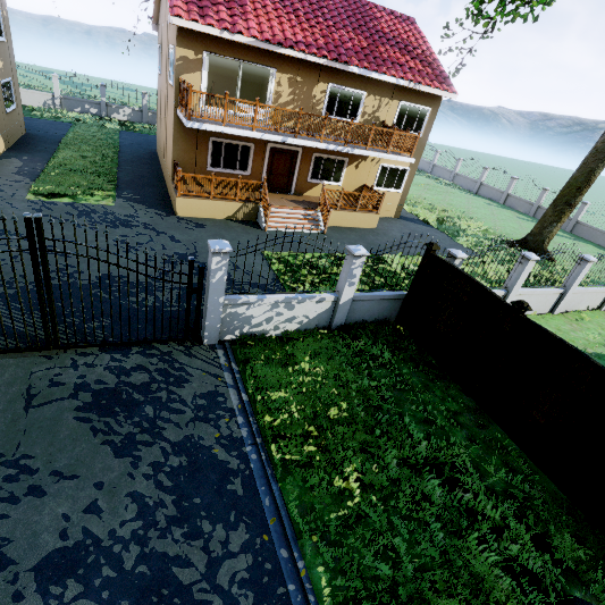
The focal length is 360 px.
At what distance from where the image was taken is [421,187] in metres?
30.6

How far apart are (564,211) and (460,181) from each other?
1841 centimetres

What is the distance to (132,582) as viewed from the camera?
450 centimetres

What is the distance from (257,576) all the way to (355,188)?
58.9 ft

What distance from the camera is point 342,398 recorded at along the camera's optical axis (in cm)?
779

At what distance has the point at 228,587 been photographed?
470 cm

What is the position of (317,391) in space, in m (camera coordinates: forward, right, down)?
(7.73, 0.30, 1.86)

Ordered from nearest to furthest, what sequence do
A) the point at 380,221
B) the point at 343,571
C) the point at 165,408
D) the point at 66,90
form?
the point at 343,571
the point at 165,408
the point at 380,221
the point at 66,90

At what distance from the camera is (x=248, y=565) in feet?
16.3

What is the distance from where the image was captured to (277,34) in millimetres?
13983

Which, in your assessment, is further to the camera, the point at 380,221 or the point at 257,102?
the point at 380,221

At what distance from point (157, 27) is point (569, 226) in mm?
30863

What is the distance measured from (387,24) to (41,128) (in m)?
21.2

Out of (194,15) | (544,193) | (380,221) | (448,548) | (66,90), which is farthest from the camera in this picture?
(66,90)

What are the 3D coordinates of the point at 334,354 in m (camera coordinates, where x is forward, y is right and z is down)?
(8.95, 0.77, 1.27)

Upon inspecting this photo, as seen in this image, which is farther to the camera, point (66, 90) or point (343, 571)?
point (66, 90)

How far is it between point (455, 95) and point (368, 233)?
8.08m

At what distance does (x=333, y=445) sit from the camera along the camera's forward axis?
673cm

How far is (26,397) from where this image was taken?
6.26 metres

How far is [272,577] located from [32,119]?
30001 mm

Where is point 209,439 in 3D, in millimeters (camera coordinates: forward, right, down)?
(6404, -1644, 2408)

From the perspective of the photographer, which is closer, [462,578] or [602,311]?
[462,578]

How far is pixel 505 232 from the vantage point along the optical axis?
23.7m
